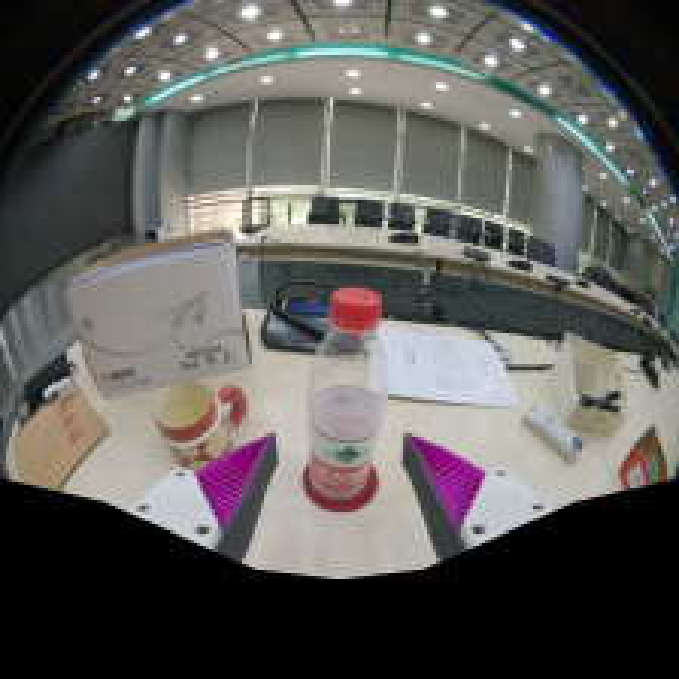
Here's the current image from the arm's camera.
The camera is 29.1 cm above the table.
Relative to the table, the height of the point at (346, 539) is 0.0 cm.
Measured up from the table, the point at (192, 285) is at 17.4 cm.
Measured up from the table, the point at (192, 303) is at 14.5 cm.
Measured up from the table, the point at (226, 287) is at 15.9 cm.
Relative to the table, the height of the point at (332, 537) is 0.0 cm.
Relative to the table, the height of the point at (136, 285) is 19.3 cm.
